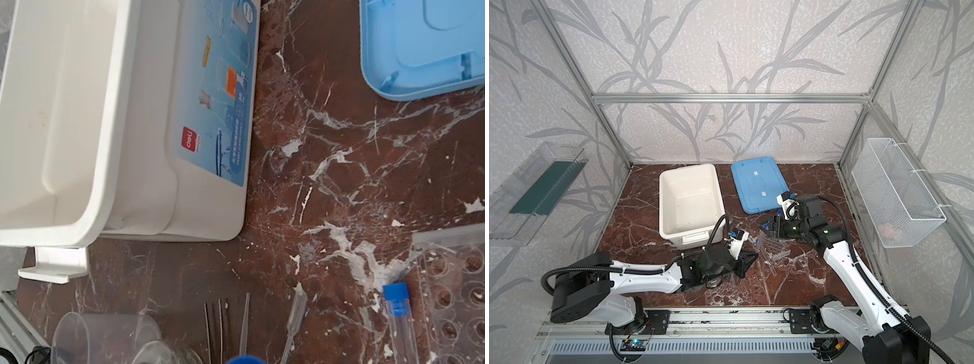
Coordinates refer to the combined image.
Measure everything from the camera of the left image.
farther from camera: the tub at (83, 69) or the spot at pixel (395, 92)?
tub at (83, 69)

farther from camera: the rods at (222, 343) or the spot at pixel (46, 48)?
spot at pixel (46, 48)

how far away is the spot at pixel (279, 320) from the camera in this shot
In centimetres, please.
30.4

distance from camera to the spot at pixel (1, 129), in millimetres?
367

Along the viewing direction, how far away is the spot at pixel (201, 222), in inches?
11.7

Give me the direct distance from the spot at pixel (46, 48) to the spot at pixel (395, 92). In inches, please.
15.0

